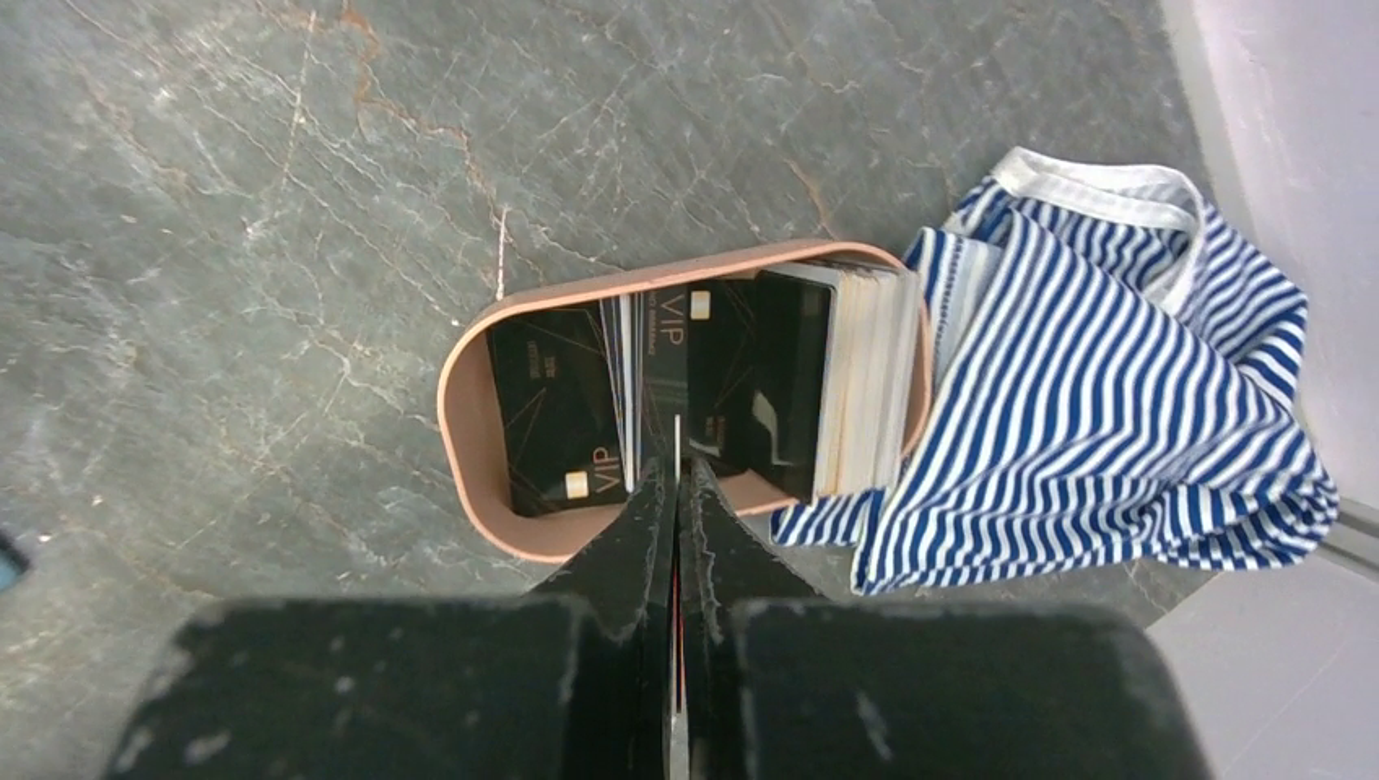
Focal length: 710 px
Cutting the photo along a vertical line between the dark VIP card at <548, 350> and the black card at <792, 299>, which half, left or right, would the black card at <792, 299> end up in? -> right
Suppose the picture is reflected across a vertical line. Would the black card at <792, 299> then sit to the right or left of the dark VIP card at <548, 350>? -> left
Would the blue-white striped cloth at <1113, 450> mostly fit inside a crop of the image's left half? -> no
